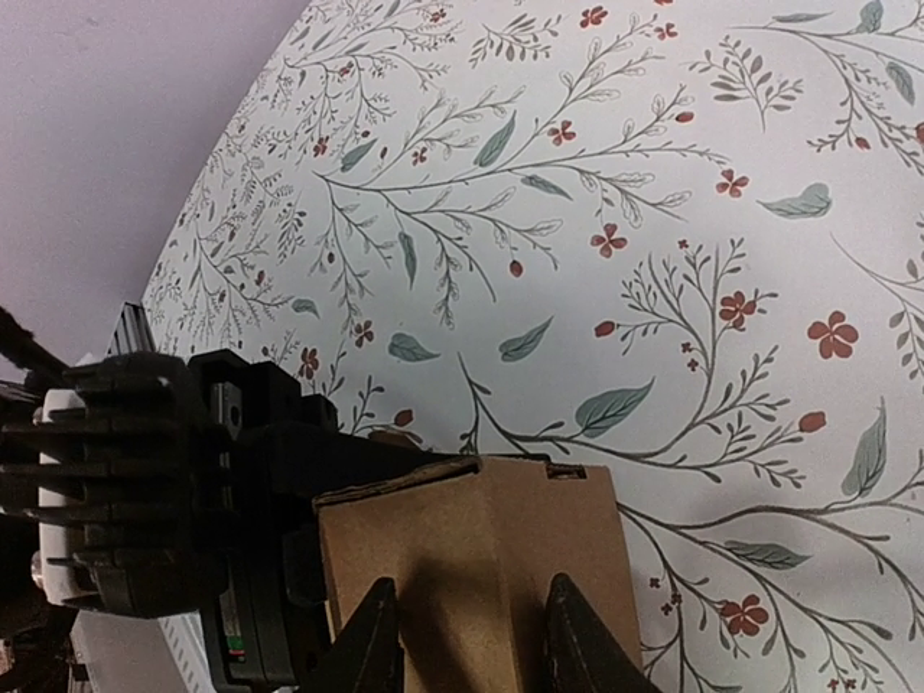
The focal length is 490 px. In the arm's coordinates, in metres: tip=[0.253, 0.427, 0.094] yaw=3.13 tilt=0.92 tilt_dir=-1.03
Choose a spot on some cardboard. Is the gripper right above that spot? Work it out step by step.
Cardboard: pixel (472, 534)
Spot straight below the gripper: (469, 597)
Gap right in the picture: about 0.005 m
Gap up in the picture: about 0.014 m
Picture right, in the arm's axes = (cos(yaw), sin(yaw)) = (cos(3.13), sin(3.13)) = (-1.000, 0.012)
Picture up, in the arm's axes = (-sin(yaw), cos(yaw)) = (-0.012, -1.000)
Move = gap right * picture right + gap up * picture up = 0.005 * (-1.000, 0.012) + 0.014 * (-0.012, -1.000) = (-0.005, -0.014) m
Goal = tip + move = (0.253, 0.427) + (-0.005, -0.014) = (0.248, 0.413) m
Length of the move = sqrt((-0.005)^2 + (-0.014)^2) = 0.015 m
Lined up (within 0.02 m)? 0.015 < 0.02, so yes
